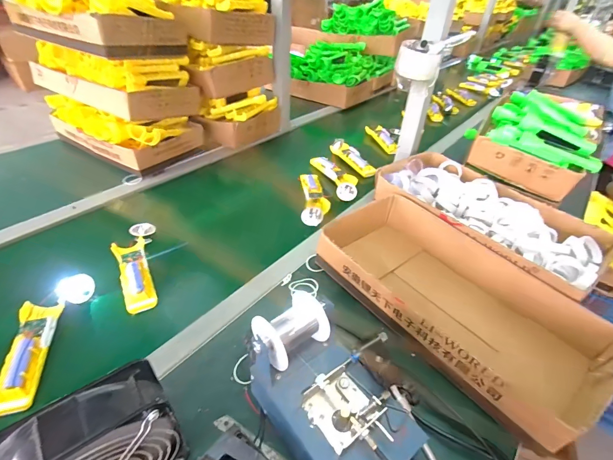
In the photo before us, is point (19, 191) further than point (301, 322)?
Yes

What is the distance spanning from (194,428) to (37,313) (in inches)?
11.91

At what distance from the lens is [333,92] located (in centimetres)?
136.9

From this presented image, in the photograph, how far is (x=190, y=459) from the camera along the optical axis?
15.06 inches

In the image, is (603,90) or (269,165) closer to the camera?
(269,165)

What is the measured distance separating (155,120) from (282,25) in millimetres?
456

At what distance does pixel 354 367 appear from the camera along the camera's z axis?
1.316ft

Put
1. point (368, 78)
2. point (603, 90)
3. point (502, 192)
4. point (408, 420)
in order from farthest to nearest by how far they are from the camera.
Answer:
point (603, 90)
point (368, 78)
point (502, 192)
point (408, 420)

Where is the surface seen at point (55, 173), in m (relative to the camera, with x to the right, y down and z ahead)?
(-0.804, -0.181, 1.086)

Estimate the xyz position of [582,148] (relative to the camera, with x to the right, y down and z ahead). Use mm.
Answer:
(631, -187, 776)

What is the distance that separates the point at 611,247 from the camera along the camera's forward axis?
2.041 ft

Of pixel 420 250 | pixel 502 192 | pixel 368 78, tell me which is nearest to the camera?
pixel 420 250

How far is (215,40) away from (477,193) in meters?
0.721

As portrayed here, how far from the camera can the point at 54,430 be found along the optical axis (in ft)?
0.874

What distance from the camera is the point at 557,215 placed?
67.8 centimetres

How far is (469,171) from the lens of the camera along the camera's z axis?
2.690 feet

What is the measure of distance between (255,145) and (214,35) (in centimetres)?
33.6

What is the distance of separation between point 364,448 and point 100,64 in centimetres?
88.7

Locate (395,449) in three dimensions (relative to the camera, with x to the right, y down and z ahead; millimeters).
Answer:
(89, 222, 342)

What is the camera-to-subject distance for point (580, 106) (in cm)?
130.7

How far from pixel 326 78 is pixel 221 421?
1.283 metres

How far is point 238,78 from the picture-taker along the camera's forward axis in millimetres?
938

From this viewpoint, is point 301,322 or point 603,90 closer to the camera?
point 301,322
